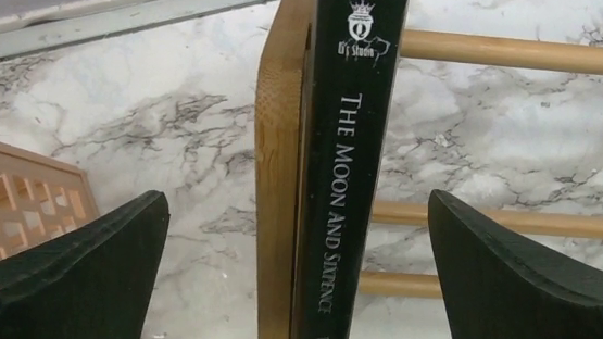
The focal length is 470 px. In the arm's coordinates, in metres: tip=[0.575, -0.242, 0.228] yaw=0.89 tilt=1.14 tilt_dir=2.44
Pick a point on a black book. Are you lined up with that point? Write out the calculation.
Black book: pixel (346, 147)
Spot straight below the gripper: (296, 200)
Gap right in the picture ≈ 0.010 m
Gap up in the picture ≈ 0.003 m
Picture right, in the arm's axes = (cos(yaw), sin(yaw)) = (cos(0.89), sin(0.89)) = (0.629, 0.777)
Picture up, in the arm's axes = (-sin(yaw), cos(yaw)) = (-0.777, 0.629)
Move = gap right * picture right + gap up * picture up = 0.010 * (0.629, 0.777) + 0.003 * (-0.777, 0.629) = (0.004, 0.010) m
Goal = tip + move = (0.575, -0.242) + (0.004, 0.010) = (0.579, -0.232) m
Length of the move = sqrt(0.004^2 + 0.010^2) = 0.011 m
Lined up (within 0.02 m)? 0.011 < 0.02, so yes
